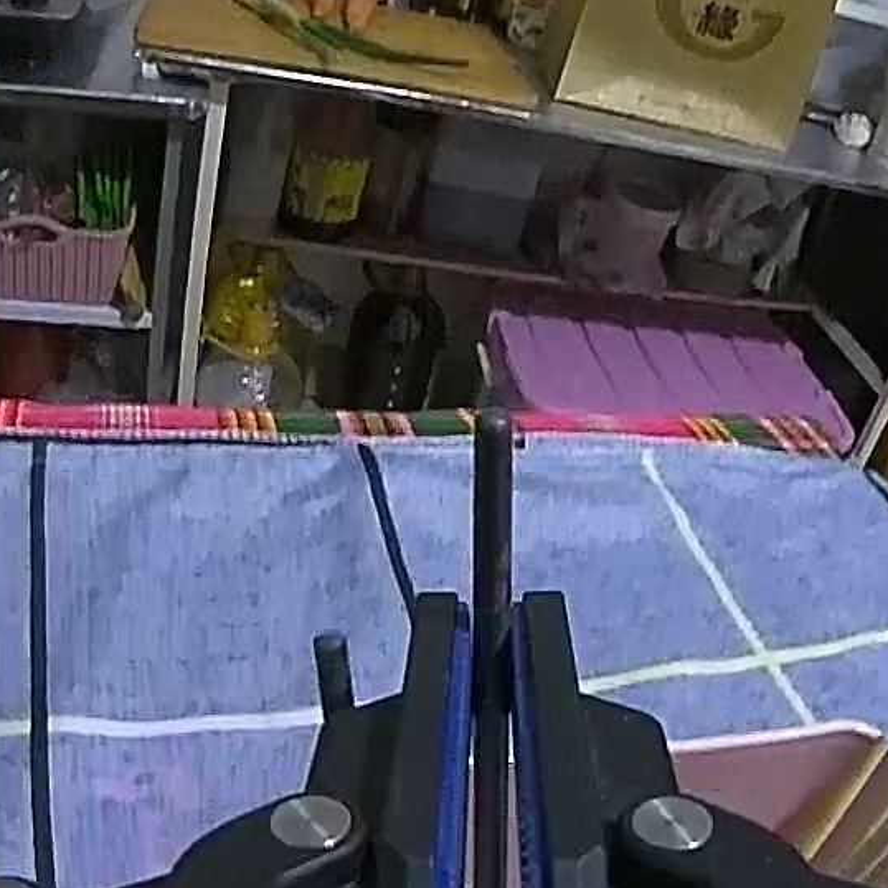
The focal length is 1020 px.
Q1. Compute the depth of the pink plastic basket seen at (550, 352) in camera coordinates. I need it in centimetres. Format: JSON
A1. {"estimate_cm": 144}

